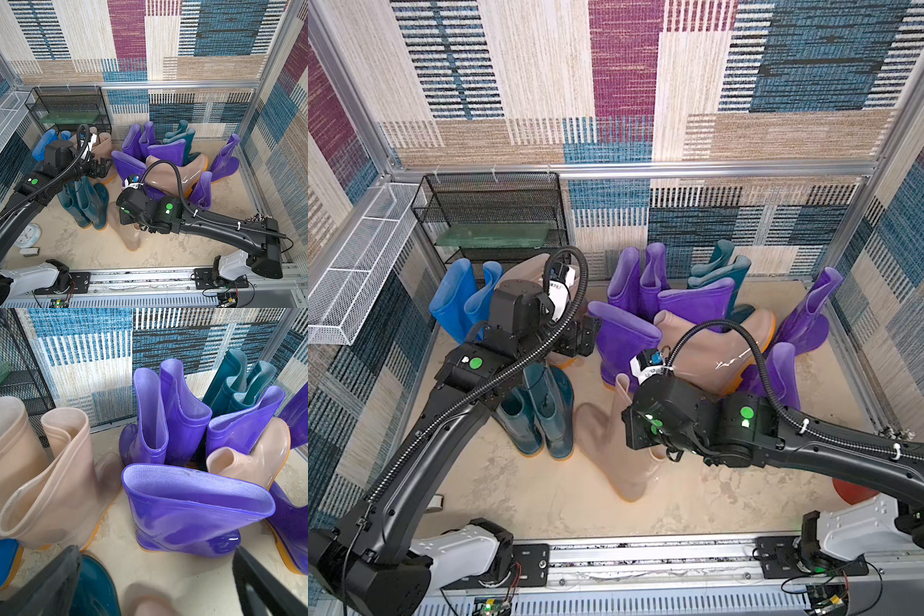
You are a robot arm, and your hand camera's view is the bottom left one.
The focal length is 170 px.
- lateral delta fingertips to the purple boot near 188,511
- 3.3 cm to the right to line up with the purple boot near 188,511.
- What distance along the pointing axis separates the jaws from the purple boot near 188,511?
- About 7.5 cm.
